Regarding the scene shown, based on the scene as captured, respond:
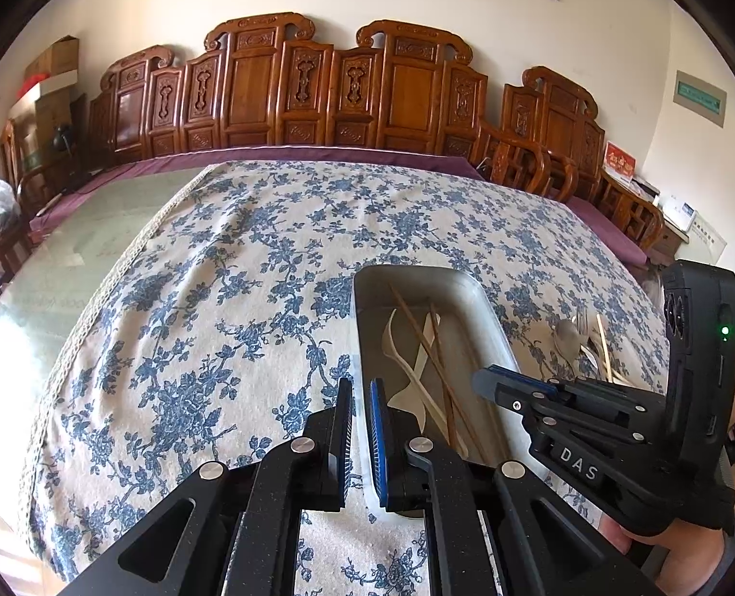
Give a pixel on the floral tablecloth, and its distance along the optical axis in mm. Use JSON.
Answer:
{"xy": [247, 285], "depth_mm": 307}

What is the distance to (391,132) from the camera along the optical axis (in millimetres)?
1149

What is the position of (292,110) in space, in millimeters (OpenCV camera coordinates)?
(-319, -818, 1068)

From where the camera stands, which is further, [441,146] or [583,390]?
[441,146]

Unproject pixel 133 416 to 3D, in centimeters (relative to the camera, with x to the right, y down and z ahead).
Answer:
(-19.6, 9.6, 17.6)

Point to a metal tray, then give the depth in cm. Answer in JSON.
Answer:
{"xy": [464, 285], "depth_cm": 28.0}

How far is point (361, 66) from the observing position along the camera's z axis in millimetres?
991

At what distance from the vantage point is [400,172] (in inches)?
24.72

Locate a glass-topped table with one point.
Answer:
(73, 256)

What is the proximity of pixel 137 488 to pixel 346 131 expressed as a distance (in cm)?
132.7

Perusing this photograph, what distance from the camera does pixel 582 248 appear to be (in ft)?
1.68

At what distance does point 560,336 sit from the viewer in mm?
295

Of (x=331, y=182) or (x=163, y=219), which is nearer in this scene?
(x=163, y=219)

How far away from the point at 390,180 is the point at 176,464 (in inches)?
23.31

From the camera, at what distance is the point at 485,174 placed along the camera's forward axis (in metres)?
1.08

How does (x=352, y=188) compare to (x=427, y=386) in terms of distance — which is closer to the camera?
(x=427, y=386)

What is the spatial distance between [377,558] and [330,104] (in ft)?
4.53

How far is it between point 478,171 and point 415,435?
1270mm

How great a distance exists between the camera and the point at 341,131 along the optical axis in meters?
1.14

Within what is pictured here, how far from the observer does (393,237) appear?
40.3cm

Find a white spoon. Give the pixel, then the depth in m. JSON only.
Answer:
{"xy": [411, 396], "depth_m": 0.227}
